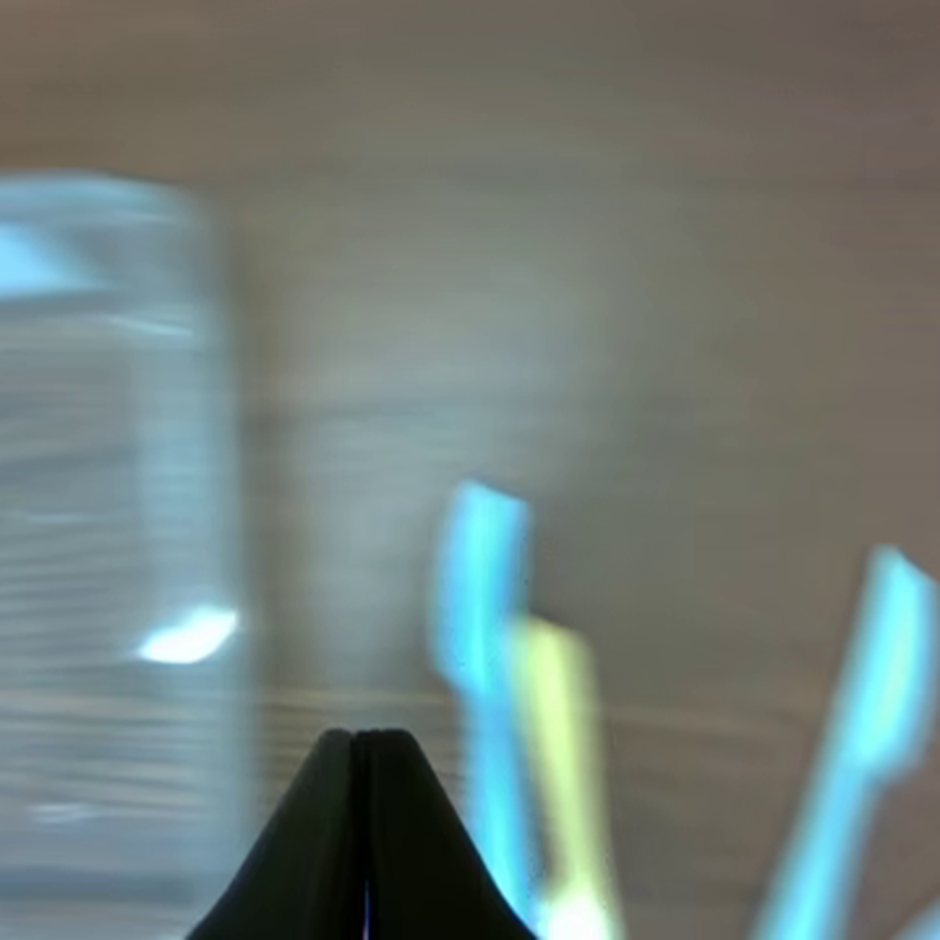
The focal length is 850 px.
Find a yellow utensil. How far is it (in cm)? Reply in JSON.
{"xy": [554, 664], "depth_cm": 32.8}
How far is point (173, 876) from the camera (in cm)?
33.8
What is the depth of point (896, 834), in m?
0.31
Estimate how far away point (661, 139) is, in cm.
33.4
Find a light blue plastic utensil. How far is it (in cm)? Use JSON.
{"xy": [891, 674], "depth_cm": 31.4}
